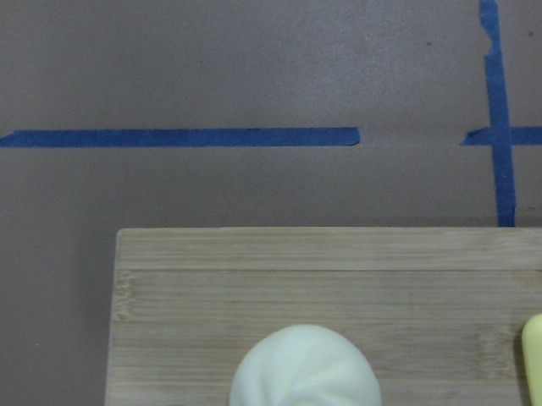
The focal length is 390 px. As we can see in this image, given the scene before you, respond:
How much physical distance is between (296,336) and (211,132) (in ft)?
0.368

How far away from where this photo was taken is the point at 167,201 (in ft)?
0.658

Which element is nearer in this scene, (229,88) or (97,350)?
(97,350)

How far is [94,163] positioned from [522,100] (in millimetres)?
227

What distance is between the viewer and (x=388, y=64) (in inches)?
8.26

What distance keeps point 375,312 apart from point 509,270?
63 millimetres

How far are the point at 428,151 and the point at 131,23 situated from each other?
17.6 cm

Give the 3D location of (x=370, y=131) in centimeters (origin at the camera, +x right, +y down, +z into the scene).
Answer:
(5.1, -3.7, 20.4)

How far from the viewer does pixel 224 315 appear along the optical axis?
175mm

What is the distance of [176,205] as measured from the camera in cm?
20.0

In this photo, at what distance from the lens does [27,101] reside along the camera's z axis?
0.212m

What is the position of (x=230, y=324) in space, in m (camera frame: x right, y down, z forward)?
(-0.018, 0.055, 0.174)

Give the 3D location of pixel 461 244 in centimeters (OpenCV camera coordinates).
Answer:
(8.6, 2.0, 17.7)

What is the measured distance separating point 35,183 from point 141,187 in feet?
0.184

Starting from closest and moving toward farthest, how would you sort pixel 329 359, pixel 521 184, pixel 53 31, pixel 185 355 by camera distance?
pixel 329 359 → pixel 185 355 → pixel 521 184 → pixel 53 31

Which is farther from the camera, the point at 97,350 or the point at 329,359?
the point at 97,350

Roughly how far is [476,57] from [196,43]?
0.152 metres

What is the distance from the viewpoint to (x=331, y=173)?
20.1 cm

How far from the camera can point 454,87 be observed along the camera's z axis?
0.678 ft

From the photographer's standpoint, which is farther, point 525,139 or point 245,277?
point 525,139

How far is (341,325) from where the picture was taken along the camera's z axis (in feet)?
0.566

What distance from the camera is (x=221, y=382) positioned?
0.170 metres

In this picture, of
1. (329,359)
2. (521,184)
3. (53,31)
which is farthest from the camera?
(53,31)
